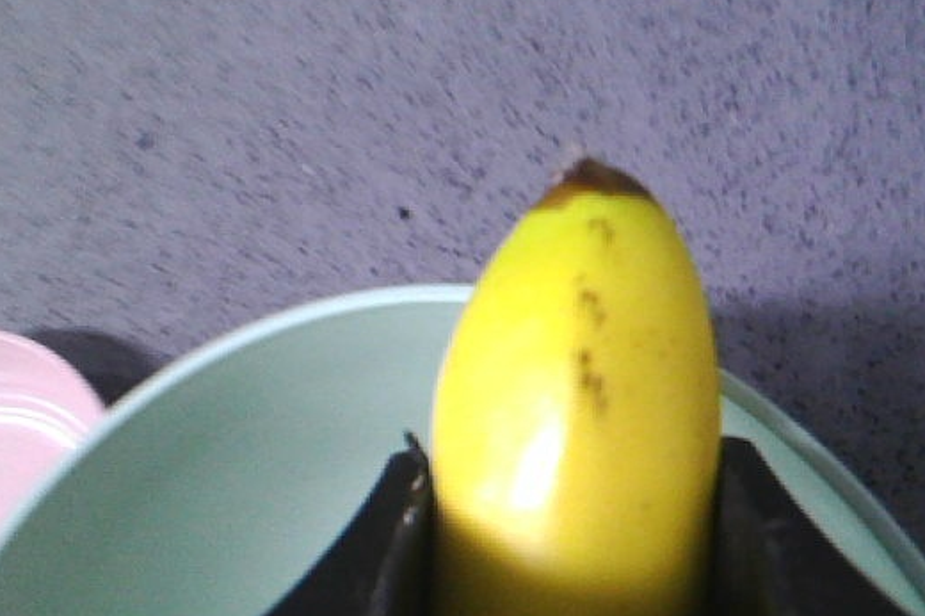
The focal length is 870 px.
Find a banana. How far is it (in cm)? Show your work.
Position in the image: (575, 413)
Opposite edges: (432, 436), (718, 443)
Size in pixels = √((718 − 432)² + (443 − 436)²) = 286 px
Real size ≈ 3.2 cm
Distance = focal length × real size / size in pixels = 870 × 3.2 / 286 = 9.7 cm
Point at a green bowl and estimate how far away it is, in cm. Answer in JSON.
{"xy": [232, 467], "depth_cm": 19.3}
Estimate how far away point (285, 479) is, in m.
0.200
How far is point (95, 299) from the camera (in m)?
0.331
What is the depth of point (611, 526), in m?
0.087
